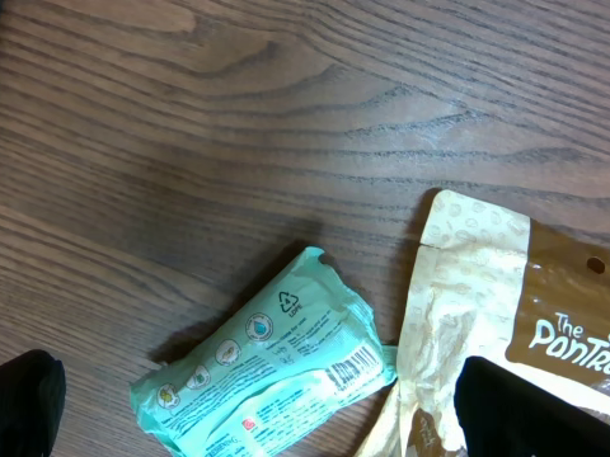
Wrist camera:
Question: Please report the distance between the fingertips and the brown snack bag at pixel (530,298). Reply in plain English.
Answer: Around 14.1 cm, I'd say.

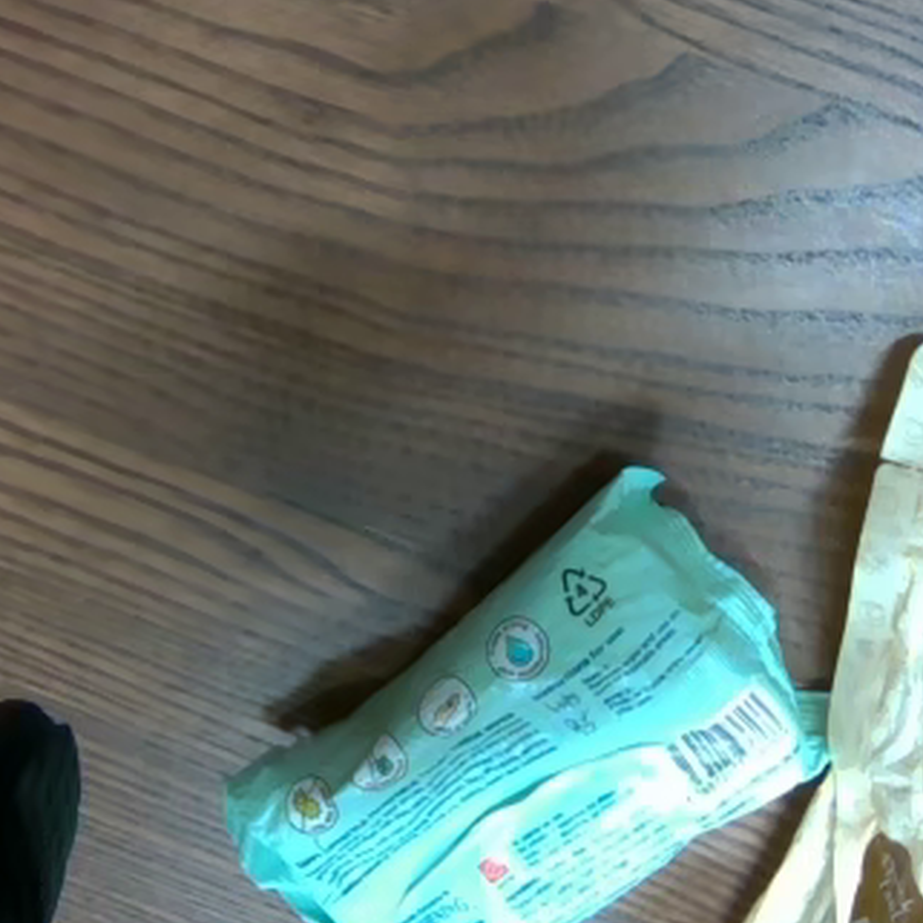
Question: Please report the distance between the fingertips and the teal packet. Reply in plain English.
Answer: Around 10.2 cm, I'd say.

